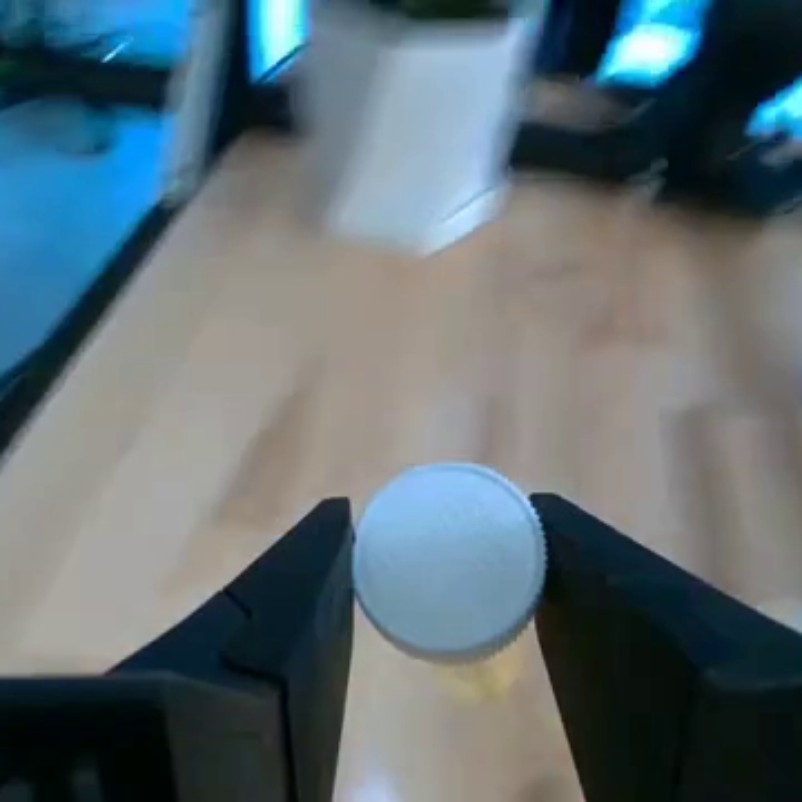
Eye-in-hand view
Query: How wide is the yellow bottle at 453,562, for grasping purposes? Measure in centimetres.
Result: 2.7 centimetres or so.
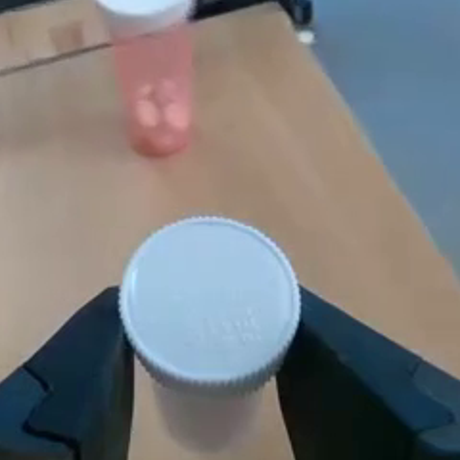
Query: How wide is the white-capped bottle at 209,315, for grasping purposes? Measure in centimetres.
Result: 2.5 centimetres or so.
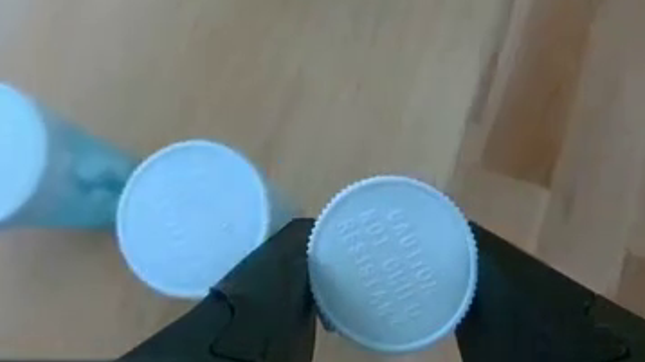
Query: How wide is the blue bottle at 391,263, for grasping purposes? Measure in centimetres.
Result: 2.5 centimetres or so.
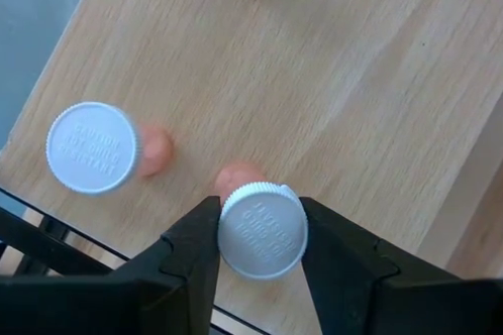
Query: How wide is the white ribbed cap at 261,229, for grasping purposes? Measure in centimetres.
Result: 2.5 centimetres or so.
